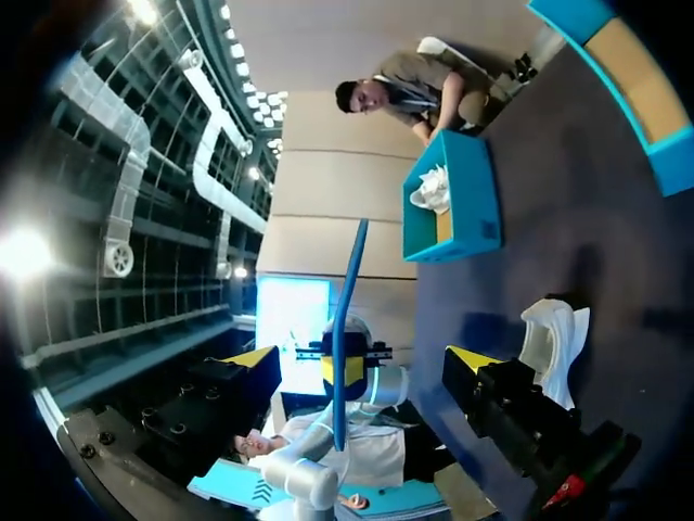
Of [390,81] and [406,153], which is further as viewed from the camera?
[406,153]

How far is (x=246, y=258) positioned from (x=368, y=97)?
6.530 metres

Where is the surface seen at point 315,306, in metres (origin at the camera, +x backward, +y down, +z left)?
(-1.905, 0.339, 0.406)

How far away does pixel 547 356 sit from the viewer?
0.912ft

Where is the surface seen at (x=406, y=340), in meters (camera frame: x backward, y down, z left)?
(-2.307, 0.776, -0.460)

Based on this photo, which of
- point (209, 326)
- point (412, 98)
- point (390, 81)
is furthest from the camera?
point (209, 326)

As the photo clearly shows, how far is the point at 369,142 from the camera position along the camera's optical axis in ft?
7.728

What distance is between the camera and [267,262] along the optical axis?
2.026m

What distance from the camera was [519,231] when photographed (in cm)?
40.2

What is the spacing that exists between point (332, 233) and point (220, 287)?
203.80 inches

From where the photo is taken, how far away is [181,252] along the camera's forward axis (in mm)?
4099

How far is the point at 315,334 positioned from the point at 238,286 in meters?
5.141

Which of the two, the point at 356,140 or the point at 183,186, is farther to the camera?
the point at 183,186

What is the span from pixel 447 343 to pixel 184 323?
19.746 ft

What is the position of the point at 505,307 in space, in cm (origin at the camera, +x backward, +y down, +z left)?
(-43.9, 9.2, -32.4)

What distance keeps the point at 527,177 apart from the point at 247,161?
6986mm

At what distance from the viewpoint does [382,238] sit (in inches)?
90.55

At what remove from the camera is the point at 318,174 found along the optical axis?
2.329 meters

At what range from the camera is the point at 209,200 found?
4305 millimetres

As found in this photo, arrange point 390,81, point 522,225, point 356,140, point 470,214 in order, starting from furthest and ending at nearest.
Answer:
1. point 356,140
2. point 390,81
3. point 470,214
4. point 522,225

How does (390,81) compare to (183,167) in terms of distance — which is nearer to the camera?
(390,81)

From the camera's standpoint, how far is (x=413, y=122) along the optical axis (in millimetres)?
1216

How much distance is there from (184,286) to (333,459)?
214.74 inches
